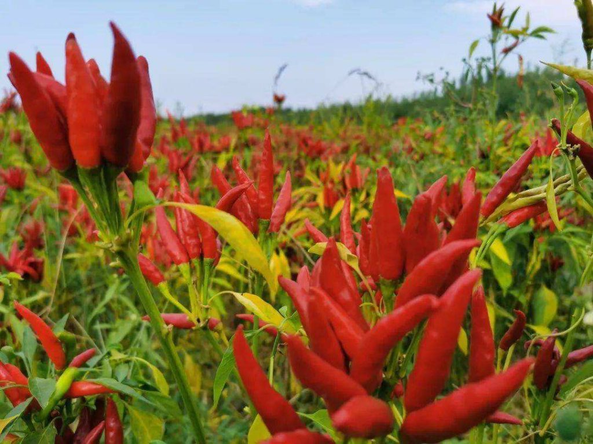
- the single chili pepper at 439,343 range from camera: 26.5 centimetres.
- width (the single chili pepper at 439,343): 1.1 centimetres.
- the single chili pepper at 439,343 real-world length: 5.0 centimetres.
